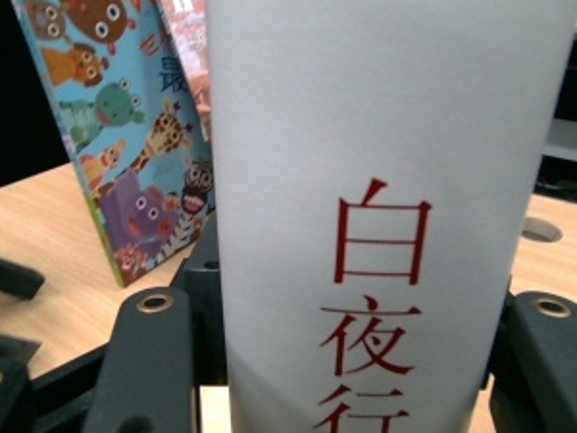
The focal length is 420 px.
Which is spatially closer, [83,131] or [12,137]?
[83,131]

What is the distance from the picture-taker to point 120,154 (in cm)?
31.5

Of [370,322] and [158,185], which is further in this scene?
[158,185]

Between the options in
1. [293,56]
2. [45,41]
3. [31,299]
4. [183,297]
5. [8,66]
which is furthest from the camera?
[8,66]

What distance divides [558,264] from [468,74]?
395 mm

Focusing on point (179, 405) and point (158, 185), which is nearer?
point (179, 405)

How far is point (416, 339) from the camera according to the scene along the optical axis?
6.4cm

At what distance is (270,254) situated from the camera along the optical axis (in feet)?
0.20

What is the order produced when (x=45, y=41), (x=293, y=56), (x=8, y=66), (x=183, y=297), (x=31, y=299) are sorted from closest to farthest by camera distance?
(x=293, y=56), (x=183, y=297), (x=45, y=41), (x=31, y=299), (x=8, y=66)

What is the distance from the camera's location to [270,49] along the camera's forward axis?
0.05 m

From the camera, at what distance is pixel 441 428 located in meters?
0.07

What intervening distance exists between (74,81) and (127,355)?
269 millimetres

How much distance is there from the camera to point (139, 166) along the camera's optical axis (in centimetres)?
33.1

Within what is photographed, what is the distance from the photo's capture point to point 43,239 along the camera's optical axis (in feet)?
1.33

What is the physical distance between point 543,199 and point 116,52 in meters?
0.47

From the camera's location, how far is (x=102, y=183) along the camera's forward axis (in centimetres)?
30.8

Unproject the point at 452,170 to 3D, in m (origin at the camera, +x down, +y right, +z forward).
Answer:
(-0.006, 0.021, 0.053)

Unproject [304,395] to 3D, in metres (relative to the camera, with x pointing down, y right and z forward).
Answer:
(0.030, 0.003, 0.069)

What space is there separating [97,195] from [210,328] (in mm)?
259

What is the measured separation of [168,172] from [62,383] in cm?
30.3

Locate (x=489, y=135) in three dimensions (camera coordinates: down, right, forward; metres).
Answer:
(-0.010, 0.025, 0.051)

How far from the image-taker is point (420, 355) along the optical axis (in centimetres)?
6.5

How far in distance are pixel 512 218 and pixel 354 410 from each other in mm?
40
